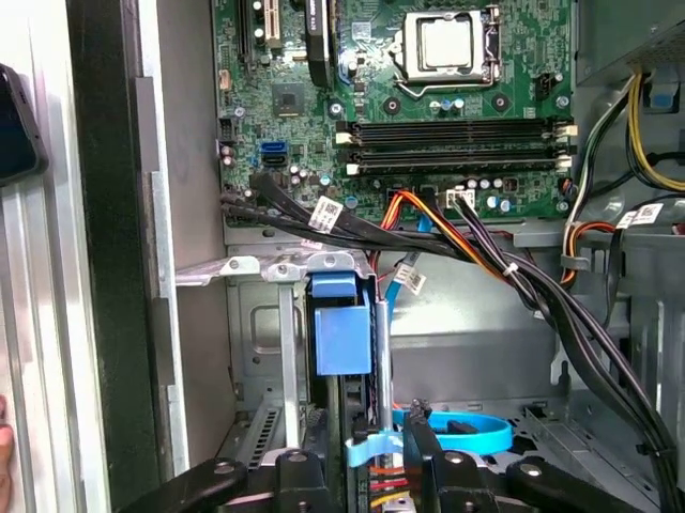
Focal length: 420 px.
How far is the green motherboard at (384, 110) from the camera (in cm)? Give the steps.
True span ≈ 24.3 cm
Endpoints: (217, 110), (569, 110)
Span in the image = 569 - 217 = 352 px
Depth = focal length * true span / span in the image = 420 * 24.3 / 352 = 29.0 cm
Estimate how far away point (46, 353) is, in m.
0.323
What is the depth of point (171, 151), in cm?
21.4
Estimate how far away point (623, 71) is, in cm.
27.4
